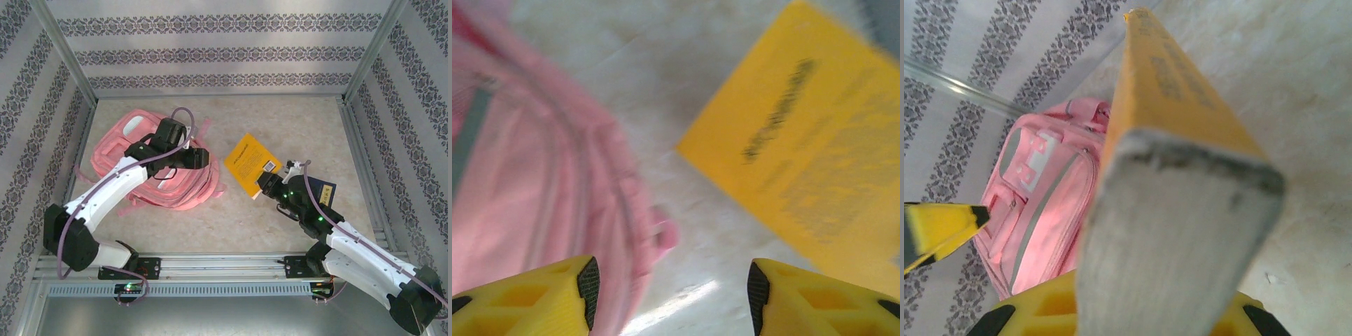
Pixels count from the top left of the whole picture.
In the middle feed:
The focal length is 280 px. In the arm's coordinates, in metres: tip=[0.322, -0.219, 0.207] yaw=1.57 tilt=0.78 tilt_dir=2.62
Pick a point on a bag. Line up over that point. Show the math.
Bag: pixel (529, 189)
Where the gripper would land: (600, 246)
Gap right in the image ≈ -0.049 m
Gap up in the image ≈ 0.037 m
Image right, in the arm's axes = (cos(yaw), sin(yaw)) = (cos(1.57), sin(1.57)) = (0.001, 1.000)
Image up, in the arm's axes = (-sin(yaw), cos(yaw)) = (-1.000, 0.001)
Move = gap right * image right + gap up * image up = -0.049 * (0.001, 1.000) + 0.037 * (-1.000, 0.001) = (-0.037, -0.049) m
New position = tip + move = (0.322, -0.219) + (-0.037, -0.049) = (0.285, -0.268) m
Length of the move = sqrt((-0.037)^2 + (-0.049)^2) = 0.061 m
Already lined up (within 0.02 m)? 0.061 >= 0.02, so no
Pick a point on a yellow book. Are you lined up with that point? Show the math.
Yellow book: pixel (809, 140)
Where the gripper would land: (600, 246)
Gap right in the image ≈ 0.128 m
Gap up in the image ≈ 0.076 m
Image right, in the arm's axes = (cos(yaw), sin(yaw)) = (cos(1.57), sin(1.57)) = (0.001, 1.000)
Image up, in the arm's axes = (-sin(yaw), cos(yaw)) = (-1.000, 0.001)
Move = gap right * image right + gap up * image up = 0.128 * (0.001, 1.000) + 0.076 * (-1.000, 0.001) = (-0.076, 0.128) m
New position = tip + move = (0.322, -0.219) + (-0.076, 0.128) = (0.246, -0.091) m
Length of the move = sqrt((-0.076)^2 + 0.128^2) = 0.149 m
Lined up (within 0.02 m)? 0.149 >= 0.02, so no
